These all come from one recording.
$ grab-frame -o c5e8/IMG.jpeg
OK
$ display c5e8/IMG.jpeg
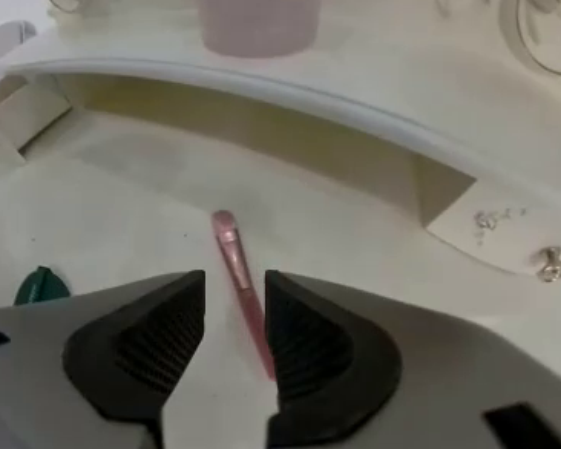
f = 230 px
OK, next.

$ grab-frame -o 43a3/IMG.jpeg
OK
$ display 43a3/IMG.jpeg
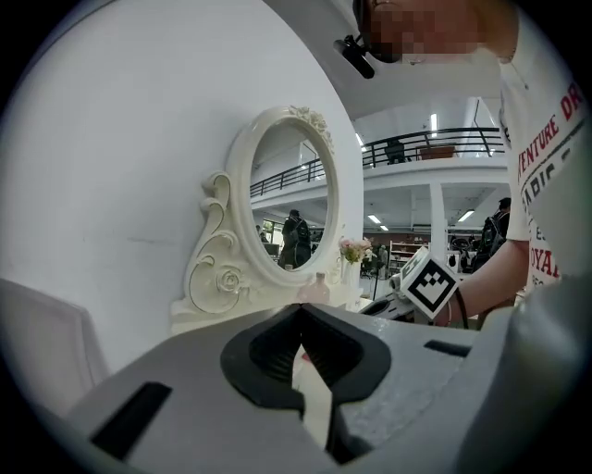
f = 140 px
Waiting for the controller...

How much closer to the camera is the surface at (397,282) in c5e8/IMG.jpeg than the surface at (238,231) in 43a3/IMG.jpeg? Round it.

15 cm

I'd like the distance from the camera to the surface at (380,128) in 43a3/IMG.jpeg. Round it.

338 cm

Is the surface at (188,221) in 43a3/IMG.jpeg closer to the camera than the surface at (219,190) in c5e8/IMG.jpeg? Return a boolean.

false

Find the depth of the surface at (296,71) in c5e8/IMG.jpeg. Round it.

11 cm

